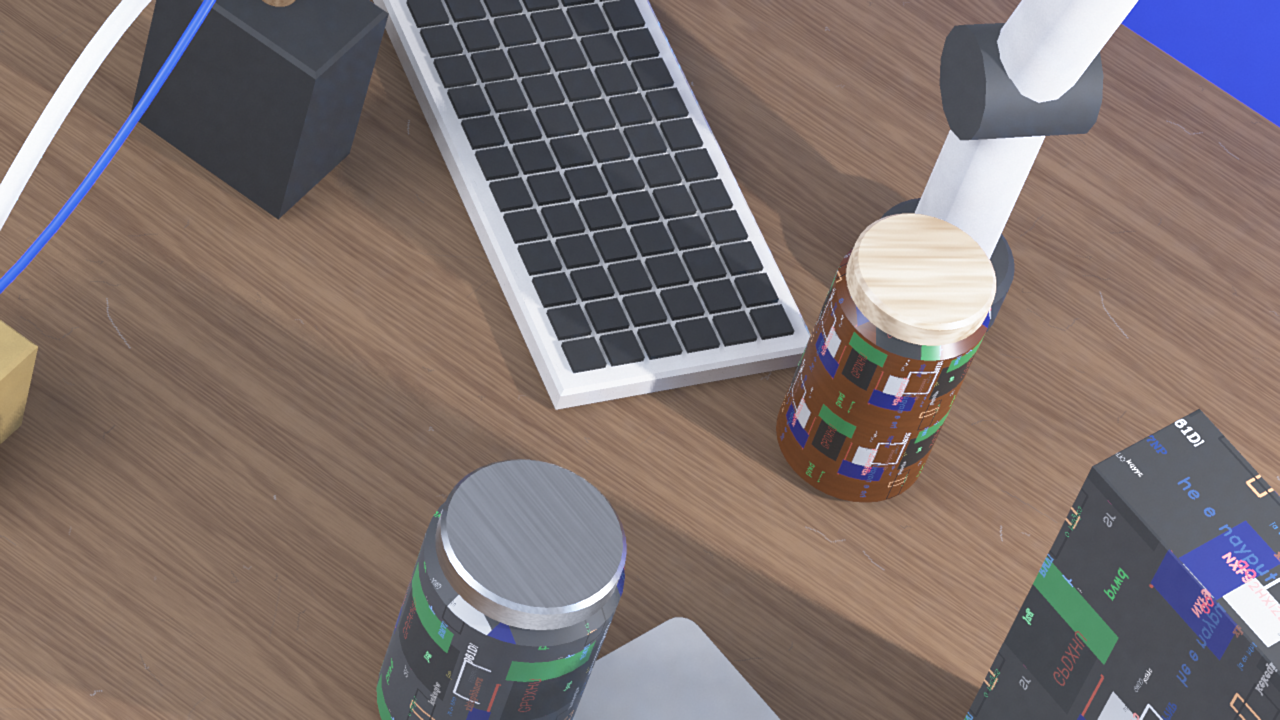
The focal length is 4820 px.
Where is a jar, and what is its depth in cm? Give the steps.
Location: (886, 358)
Edges: (815, 325), (958, 390)
Apparent span = √((958 - 815)² + (390 - 325)²) = 157 px
True span ≈ 6.9 cm
Distance from the camera = focal length × true span / apparent span = 4820 × 6.9 / 157 = 211.8 cm
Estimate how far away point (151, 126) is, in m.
2.215
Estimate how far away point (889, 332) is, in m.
2.087
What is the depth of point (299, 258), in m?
2.194
